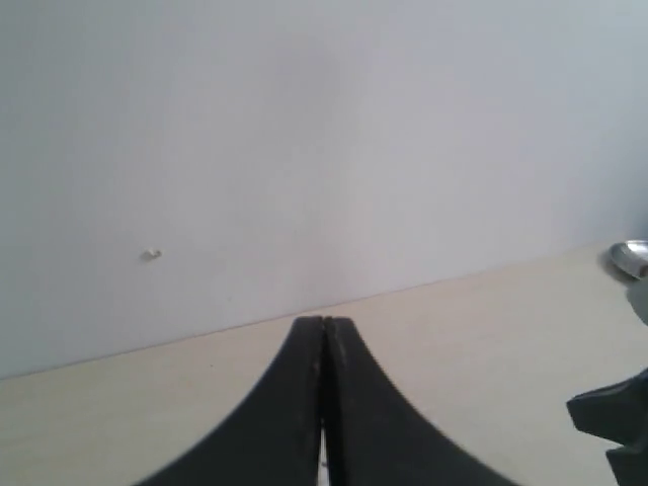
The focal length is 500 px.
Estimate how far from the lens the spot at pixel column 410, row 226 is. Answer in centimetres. 71 centimetres
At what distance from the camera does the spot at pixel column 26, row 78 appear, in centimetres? 44 centimetres
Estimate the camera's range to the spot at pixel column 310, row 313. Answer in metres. 0.70 metres
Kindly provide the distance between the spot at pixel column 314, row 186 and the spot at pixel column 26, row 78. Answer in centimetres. 32 centimetres
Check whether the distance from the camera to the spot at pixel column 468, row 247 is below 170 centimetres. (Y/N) Y
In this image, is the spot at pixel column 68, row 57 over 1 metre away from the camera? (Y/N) N
